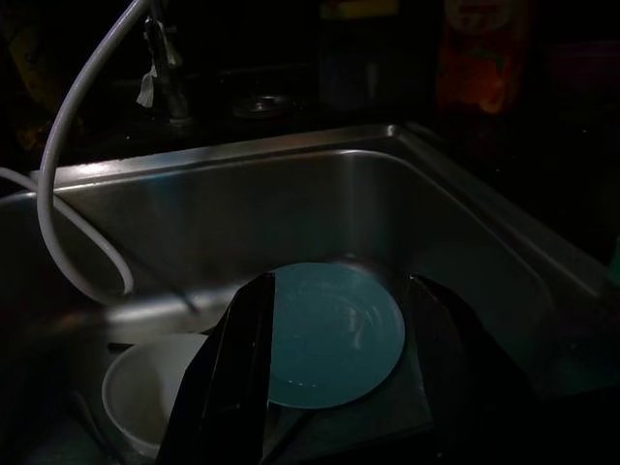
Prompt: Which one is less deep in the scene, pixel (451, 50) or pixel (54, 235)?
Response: Pixel (54, 235) sits closer.

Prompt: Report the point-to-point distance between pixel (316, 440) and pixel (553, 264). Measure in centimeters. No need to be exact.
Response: 26 cm

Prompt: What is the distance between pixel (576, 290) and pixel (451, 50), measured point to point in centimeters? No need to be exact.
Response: About 30 cm, straight-line.

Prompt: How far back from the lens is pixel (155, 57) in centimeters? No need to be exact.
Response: Somewhere near 41 cm.

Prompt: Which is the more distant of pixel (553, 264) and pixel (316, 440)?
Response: pixel (316, 440)

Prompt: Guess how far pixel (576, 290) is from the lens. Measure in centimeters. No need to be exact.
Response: Close to 23 cm.

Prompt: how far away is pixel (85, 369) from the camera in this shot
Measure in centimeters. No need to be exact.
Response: About 45 cm from the camera.

